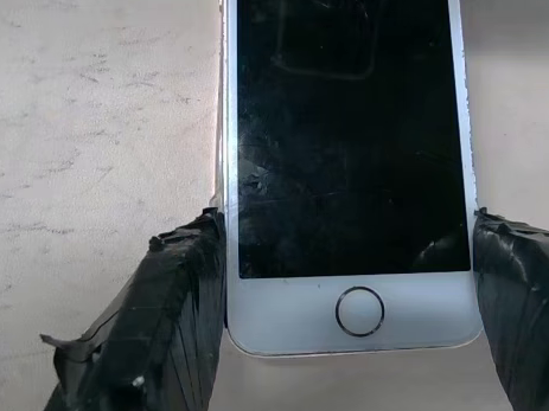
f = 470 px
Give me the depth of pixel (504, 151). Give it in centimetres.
Close to 11.9 cm.

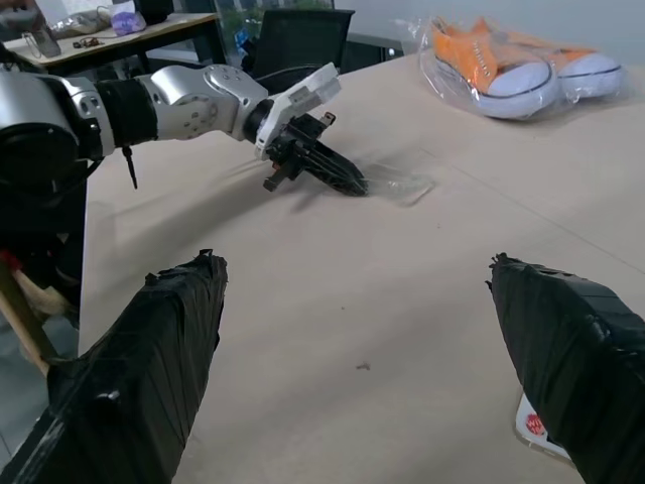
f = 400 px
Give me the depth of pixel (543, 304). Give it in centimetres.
Close to 7.6 cm.

